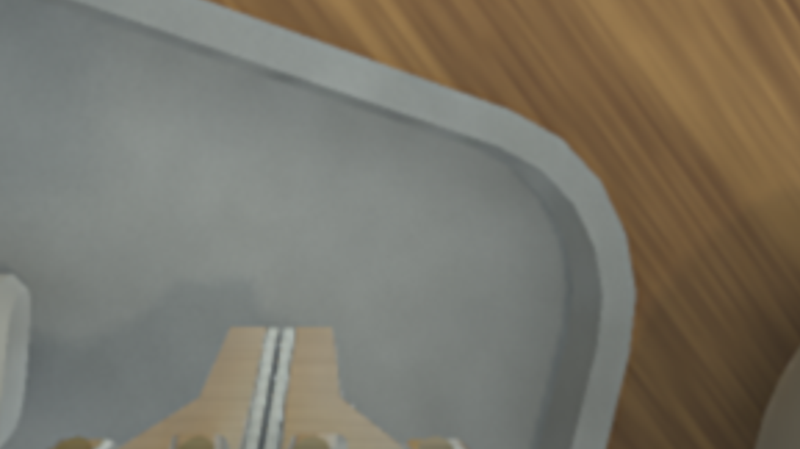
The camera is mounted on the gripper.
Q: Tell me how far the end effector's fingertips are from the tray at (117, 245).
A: Approximately 1.8 inches.
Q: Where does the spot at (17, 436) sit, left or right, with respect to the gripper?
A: Left, no doubt.
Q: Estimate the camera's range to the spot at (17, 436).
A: That's 5.2 inches.
